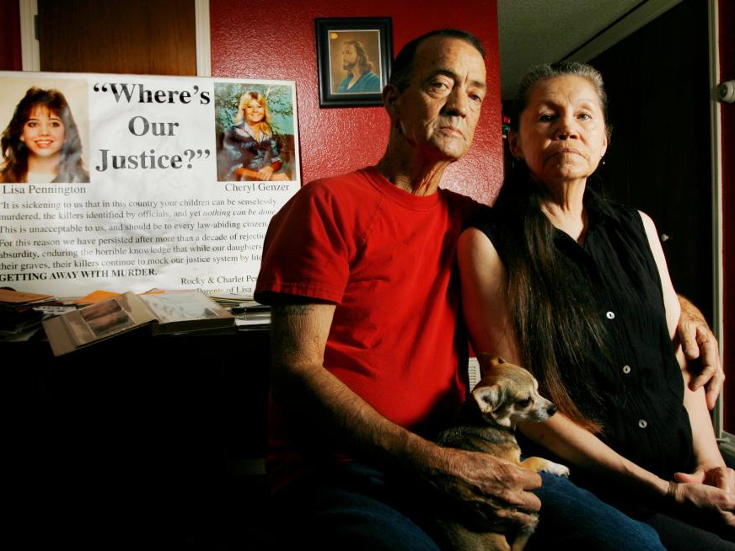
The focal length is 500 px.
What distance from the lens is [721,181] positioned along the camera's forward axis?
3071 millimetres

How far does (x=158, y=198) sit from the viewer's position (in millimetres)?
2239

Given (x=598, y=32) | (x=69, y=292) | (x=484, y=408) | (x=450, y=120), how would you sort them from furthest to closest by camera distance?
(x=598, y=32) → (x=69, y=292) → (x=450, y=120) → (x=484, y=408)

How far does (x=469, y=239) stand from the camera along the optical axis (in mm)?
1200

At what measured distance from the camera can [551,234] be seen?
1226 millimetres

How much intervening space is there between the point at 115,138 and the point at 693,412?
92.8 inches

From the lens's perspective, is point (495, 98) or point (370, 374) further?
point (495, 98)

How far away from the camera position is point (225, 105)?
2.29 metres

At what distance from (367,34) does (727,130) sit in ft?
7.54

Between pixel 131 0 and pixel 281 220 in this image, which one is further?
pixel 131 0

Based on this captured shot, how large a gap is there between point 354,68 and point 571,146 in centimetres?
154

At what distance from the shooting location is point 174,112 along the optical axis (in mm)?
2242

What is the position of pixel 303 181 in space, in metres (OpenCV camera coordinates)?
(-0.32, -0.46, 2.44)

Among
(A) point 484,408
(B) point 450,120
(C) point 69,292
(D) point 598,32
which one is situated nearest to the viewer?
(A) point 484,408

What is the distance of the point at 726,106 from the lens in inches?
119

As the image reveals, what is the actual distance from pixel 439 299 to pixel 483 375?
20cm

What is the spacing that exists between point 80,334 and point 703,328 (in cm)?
173

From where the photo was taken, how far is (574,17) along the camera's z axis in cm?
394

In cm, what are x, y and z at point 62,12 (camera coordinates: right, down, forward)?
(-139, -120, 227)

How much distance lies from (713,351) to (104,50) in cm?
265

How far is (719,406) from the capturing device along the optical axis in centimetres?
309

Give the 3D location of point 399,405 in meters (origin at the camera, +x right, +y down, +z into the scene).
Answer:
(0.07, 0.29, 1.09)

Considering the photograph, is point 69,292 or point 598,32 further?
point 598,32
